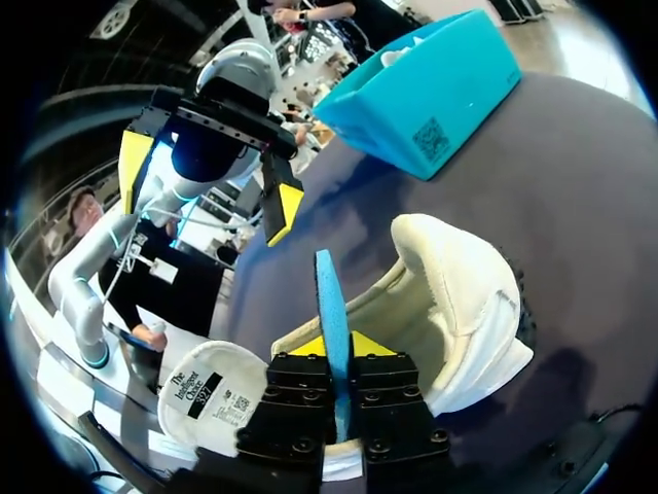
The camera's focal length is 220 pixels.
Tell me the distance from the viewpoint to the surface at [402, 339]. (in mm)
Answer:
133 mm
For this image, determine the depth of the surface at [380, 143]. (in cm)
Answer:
27.1 cm
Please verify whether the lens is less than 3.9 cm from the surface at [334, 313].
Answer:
no
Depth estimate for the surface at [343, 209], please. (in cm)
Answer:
37.9 cm
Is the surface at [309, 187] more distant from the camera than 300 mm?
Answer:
yes
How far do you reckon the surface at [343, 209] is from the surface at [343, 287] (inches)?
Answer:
6.2 in
